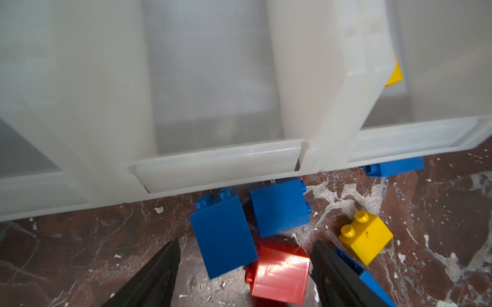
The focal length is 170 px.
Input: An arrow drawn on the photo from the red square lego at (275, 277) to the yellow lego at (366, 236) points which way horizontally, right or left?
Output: right
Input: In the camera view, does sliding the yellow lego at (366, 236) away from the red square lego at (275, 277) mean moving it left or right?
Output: right
